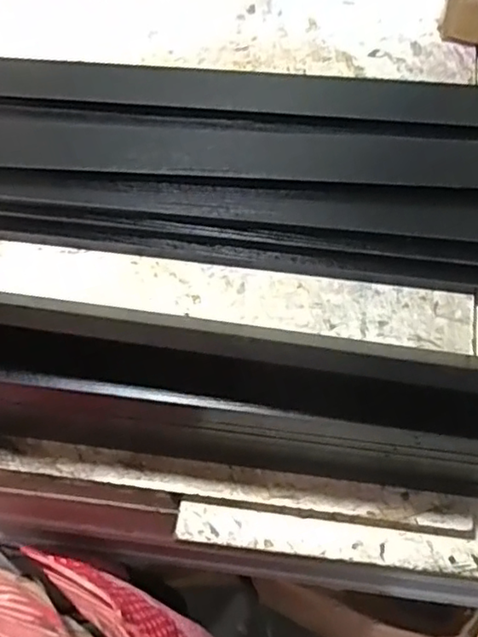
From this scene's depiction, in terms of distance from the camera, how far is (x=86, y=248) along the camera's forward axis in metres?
0.576

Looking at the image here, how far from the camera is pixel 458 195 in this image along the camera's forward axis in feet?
1.678

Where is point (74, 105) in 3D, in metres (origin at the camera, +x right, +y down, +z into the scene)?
(-0.155, -0.202, 0.627)

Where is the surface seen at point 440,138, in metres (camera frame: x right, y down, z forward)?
(0.182, -0.158, 0.551)

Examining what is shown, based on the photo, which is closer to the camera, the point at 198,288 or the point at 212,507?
the point at 212,507

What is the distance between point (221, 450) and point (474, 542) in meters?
0.191

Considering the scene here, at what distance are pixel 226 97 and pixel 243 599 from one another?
93.7 cm

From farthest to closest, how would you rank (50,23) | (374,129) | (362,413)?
(50,23) → (374,129) → (362,413)

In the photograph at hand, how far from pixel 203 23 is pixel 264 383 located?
0.547m

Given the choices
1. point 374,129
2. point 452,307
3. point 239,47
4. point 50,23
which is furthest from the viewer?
point 50,23

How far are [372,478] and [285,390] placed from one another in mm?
129

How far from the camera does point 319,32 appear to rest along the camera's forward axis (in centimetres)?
71.4

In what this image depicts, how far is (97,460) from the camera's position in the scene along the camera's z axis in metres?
0.462

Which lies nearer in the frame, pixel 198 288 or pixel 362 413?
pixel 362 413

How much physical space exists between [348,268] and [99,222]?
224 mm

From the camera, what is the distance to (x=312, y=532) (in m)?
0.425

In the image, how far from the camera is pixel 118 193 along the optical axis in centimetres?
56.4

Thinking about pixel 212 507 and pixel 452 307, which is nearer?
pixel 212 507

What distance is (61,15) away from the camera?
2.685ft

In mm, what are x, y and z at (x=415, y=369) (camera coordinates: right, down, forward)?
(93, 28, 316)

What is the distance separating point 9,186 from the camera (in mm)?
585

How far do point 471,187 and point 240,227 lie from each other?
7.76 inches

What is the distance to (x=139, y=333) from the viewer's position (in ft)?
1.138
